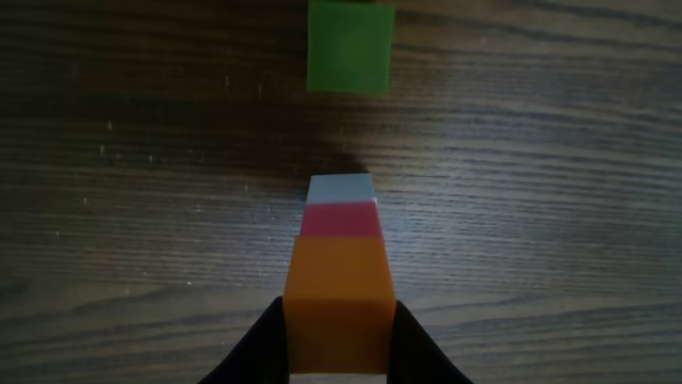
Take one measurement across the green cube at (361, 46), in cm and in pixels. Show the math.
Real span ≈ 2.5 cm
Edge pixels: (308, 45), (391, 48)
Span in the image = √((391 − 308)² + (48 − 45)²) = 83 px
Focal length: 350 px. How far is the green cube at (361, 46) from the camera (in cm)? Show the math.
Depth = focal length × real span ÷ span in the image = 350 × 2.5 ÷ 83 = 10.5 cm
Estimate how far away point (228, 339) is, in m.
0.184
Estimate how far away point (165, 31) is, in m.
0.127
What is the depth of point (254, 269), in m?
0.167
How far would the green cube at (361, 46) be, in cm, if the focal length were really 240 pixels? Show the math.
Depth = focal length × real span ÷ span in the image = 240 × 2.5 ÷ 83 = 7.2 cm
